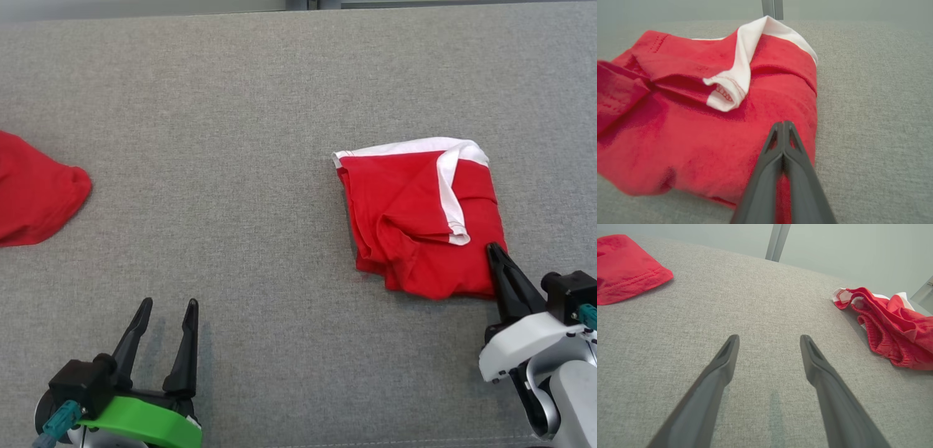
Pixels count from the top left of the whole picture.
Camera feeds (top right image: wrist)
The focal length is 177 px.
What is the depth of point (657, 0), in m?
0.662
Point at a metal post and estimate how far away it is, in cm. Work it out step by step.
Pixel: (771, 0)
Edges: (761, 2), (783, 1)
Span in the image = sqrt((783 - 761)^2 + (2 - 1)^2) = 22 px
Real span: about 7.2 cm
Distance = focal length * real span / span in the image = 177 * 7.2 / 22 = 57.9 cm
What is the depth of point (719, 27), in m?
0.319
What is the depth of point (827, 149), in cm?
13.0
